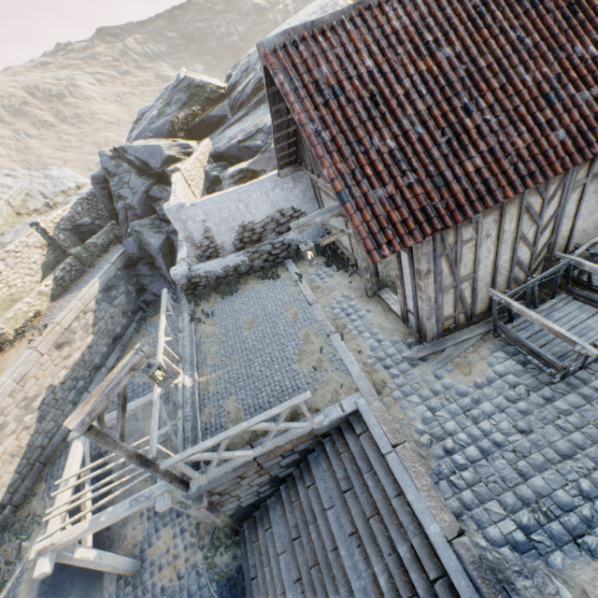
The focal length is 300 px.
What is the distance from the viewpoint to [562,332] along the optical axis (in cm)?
492

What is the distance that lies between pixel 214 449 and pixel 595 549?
249 inches

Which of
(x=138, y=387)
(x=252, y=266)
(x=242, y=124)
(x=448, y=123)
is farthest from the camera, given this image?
(x=242, y=124)

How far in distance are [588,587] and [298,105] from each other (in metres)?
7.87

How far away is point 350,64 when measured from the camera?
206 inches

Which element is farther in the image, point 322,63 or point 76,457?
point 76,457

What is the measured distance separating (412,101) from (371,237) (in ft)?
8.20

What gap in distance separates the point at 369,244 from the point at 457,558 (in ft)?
15.3

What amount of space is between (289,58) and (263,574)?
10.8m

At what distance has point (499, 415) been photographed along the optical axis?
17.5ft

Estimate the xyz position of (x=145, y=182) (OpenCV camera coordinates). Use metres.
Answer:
(-8.83, -6.68, 17.17)

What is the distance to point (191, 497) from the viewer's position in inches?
244

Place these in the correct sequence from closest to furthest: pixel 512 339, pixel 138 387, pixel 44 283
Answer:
1. pixel 512 339
2. pixel 138 387
3. pixel 44 283

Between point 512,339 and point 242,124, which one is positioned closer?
point 512,339

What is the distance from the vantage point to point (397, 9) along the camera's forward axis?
5.27 metres

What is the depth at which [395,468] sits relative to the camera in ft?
17.1

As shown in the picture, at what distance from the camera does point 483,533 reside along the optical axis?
430cm

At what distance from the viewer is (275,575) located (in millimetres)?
6590

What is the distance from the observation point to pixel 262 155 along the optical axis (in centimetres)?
1303

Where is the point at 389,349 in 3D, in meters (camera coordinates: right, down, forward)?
(2.12, 1.20, 7.04)

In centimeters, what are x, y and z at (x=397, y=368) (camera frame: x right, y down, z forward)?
(218, 154, 661)

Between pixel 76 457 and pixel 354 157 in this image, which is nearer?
pixel 354 157

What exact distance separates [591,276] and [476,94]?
478 cm
